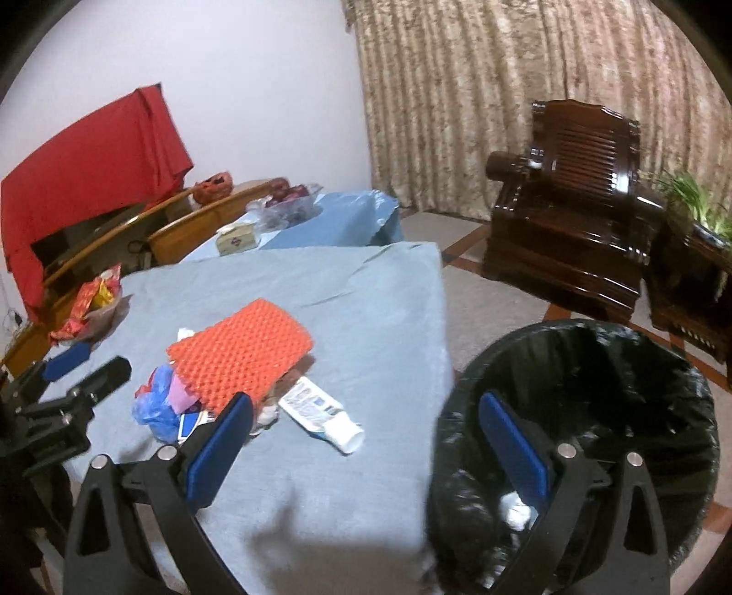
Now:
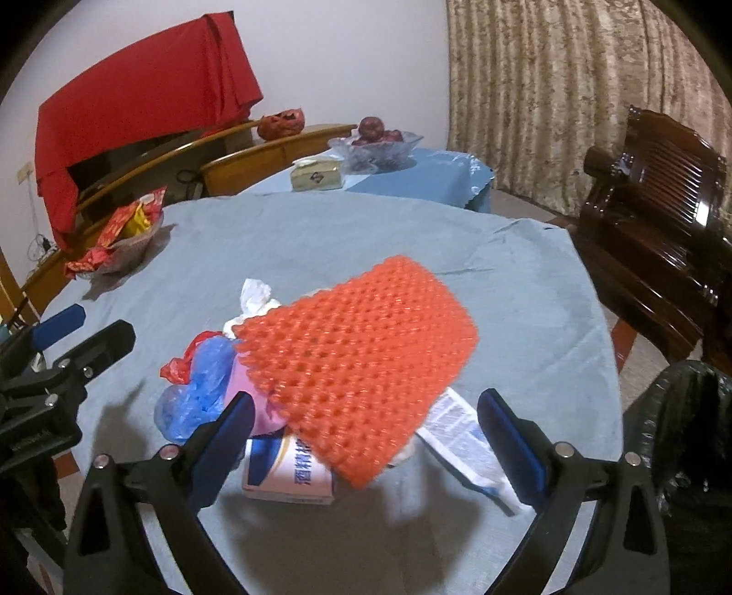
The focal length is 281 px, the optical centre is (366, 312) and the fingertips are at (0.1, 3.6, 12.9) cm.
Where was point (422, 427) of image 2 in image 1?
[283, 401]
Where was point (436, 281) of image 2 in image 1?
[280, 310]
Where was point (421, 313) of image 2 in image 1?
[265, 331]
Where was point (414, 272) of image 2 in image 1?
[264, 307]
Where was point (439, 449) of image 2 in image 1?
[293, 413]
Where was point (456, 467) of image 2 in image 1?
[301, 423]
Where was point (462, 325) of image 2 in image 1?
[296, 334]
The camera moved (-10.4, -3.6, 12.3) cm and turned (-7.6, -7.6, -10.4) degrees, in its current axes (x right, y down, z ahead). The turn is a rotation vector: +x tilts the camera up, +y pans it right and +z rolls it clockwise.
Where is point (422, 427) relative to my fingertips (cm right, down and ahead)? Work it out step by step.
Match in image 1: (283, 401)
Lens distortion: too large to triangulate
Depth: about 18.6 cm
Right of the camera: about 4.0 cm
Down from the camera: about 8.2 cm
Offset = (right, down, depth) - fingertips = (4.0, 8.2, 18.6) - (0.1, 3.6, 12.9) = (3.9, 4.6, 5.7) cm
Would the fingertips close on that exact spot? no
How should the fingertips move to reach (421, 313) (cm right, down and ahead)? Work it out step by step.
Match in image 1: (265, 331)
Lens distortion: too large to triangulate
Depth: about 17.7 cm
Right of the camera = (x - centre x) * depth / focal length = (421 - 366) * 17.7 / 281 = 3.5 cm
Down from the camera = (y - centre y) * depth / focal length = (313 - 312) * 17.7 / 281 = 0.1 cm
Offset = (right, down, depth) - fingertips = (3.5, 0.1, 17.7) - (0.1, 3.6, 12.9) = (3.4, -3.5, 4.8) cm
Would the fingertips close on that exact spot? no
